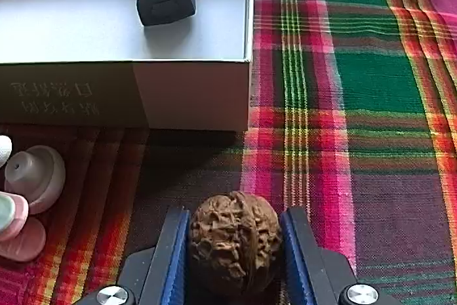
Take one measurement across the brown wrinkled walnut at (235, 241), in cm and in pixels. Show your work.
Actual span ~ 3.0 cm
Edge pixels: (235, 191), (235, 296)
Span in pixels = 296 - 191 = 105 px
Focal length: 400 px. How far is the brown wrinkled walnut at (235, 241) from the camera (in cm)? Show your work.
Distance = focal length * actual span / span in pixels = 400 * 3.0 / 105 = 11.4 cm
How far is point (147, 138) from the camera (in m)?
0.152
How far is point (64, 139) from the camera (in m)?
0.152
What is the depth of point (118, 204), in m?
0.135
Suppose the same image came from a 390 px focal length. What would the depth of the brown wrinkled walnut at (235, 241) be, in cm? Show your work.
Distance = focal length * actual span / span in pixels = 390 * 3.0 / 105 = 11.1 cm
